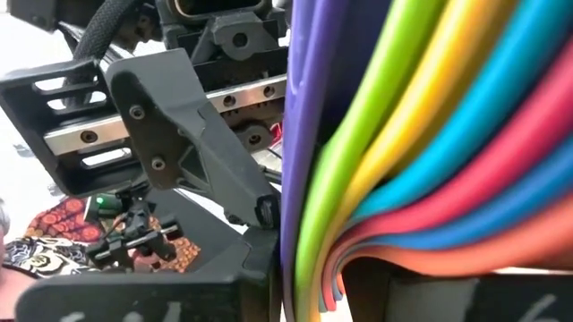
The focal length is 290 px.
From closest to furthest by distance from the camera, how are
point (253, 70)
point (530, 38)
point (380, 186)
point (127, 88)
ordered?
point (530, 38), point (380, 186), point (127, 88), point (253, 70)

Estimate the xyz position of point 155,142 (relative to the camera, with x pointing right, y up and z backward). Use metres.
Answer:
(-0.045, 0.007, -0.099)

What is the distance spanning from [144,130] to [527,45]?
0.10m

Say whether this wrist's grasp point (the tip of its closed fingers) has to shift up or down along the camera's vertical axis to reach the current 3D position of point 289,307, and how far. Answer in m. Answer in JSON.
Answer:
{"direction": "down", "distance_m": 0.022}

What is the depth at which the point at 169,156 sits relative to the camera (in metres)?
0.10

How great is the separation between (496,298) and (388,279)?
28 millimetres

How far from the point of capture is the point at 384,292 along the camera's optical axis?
6.5 centimetres

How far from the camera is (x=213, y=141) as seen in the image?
0.09m

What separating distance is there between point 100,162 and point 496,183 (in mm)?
126

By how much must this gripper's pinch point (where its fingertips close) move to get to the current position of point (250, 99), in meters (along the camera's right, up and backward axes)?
(-0.025, 0.045, -0.014)

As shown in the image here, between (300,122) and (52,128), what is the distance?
94 millimetres

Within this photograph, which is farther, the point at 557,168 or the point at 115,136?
the point at 115,136

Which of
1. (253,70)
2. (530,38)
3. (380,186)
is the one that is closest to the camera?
(530,38)

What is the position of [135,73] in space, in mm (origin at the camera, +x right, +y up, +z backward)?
(-46, 27, -88)

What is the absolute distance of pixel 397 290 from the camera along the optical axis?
2.32 inches

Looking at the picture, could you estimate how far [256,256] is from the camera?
6.4 cm

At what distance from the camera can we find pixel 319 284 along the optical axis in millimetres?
78

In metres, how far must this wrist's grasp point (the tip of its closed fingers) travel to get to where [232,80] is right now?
0.06

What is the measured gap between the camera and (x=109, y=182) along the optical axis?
112 millimetres

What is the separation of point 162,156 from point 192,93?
2.7cm

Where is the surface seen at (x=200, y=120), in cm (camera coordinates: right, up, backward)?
(-2.5, 1.3, -8.8)

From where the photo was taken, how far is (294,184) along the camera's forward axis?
2.69 inches

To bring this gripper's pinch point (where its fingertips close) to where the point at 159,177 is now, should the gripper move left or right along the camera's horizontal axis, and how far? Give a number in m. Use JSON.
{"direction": "left", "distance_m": 0.056}

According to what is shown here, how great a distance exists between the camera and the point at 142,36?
0.16m

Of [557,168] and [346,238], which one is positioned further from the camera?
[346,238]

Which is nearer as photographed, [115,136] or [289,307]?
[289,307]

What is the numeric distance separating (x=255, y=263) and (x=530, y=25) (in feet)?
0.20
